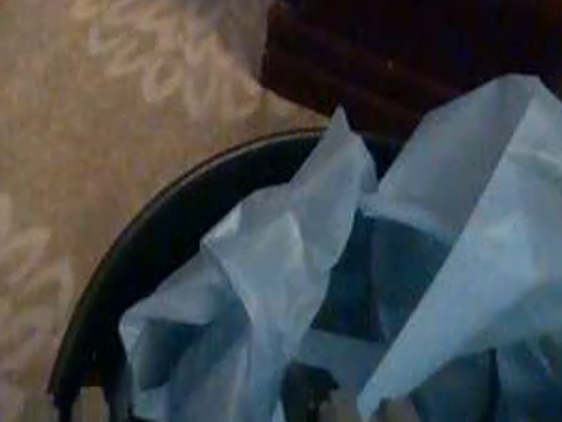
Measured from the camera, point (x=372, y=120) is 62.3 cm away.
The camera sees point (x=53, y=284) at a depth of 50.9 cm.
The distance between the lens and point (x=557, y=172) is 21.4 cm.
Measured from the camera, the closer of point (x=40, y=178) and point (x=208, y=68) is point (x=40, y=178).
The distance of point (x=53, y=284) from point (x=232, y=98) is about 24.2 cm.
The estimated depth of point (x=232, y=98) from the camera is 64.3 cm.
